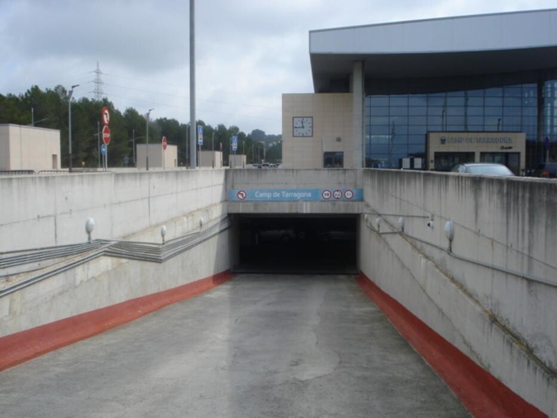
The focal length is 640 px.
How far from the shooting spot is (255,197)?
1126 inches

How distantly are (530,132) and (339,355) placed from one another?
3667 centimetres

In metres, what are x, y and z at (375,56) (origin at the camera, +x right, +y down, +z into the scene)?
(5.66, -8.93, 37.22)

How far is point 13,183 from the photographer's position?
9.91m

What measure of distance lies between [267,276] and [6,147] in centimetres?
1606

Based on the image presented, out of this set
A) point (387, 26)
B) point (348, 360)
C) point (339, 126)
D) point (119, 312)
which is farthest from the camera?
point (339, 126)

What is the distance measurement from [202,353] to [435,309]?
166 inches

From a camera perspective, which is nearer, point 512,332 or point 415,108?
point 512,332

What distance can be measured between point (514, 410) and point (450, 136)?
37.3m

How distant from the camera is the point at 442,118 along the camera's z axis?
142ft

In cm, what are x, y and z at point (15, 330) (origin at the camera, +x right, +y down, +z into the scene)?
(-393, 182, 951)

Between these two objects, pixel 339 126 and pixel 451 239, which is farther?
pixel 339 126

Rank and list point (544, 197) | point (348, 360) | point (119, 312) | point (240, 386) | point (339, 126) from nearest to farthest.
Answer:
point (544, 197) < point (240, 386) < point (348, 360) < point (119, 312) < point (339, 126)

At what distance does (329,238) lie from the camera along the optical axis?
47.2 m

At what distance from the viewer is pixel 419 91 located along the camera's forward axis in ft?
144

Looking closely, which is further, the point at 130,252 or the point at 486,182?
the point at 130,252

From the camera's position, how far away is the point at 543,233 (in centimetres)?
697

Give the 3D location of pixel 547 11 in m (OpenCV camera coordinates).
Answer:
(14.33, -10.56, 33.91)

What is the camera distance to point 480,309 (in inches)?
351

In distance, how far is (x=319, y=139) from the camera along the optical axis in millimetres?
43344

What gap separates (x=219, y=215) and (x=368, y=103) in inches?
834

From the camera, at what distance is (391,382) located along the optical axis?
9117 mm

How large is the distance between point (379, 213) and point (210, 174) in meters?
7.09
